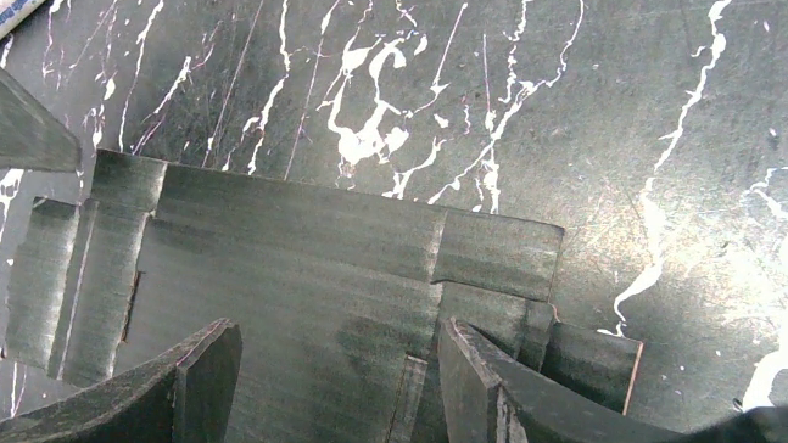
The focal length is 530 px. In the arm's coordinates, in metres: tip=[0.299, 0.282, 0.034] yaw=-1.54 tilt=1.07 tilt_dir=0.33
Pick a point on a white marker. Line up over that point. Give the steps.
White marker: pixel (3, 9)
Spot straight below the gripper: (370, 331)
Error right in the image ≈ -0.197 m
Error up in the image ≈ 0.164 m
Image right, in the arm's axes = (cos(yaw), sin(yaw)) = (cos(-1.54), sin(-1.54)) = (0.031, -1.000)
Image up, in the arm's axes = (-sin(yaw), cos(yaw)) = (1.000, 0.031)
Move = error right * image right + error up * image up = -0.197 * (0.031, -1.000) + 0.164 * (1.000, 0.031) = (0.158, 0.202) m
Target = tip + move = (0.299, 0.282) + (0.158, 0.202) = (0.457, 0.484) m
Distance to move = sqrt(0.158^2 + 0.202^2) = 0.256 m
Already lined up (within 0.02 m)? 0.256 >= 0.02, so no
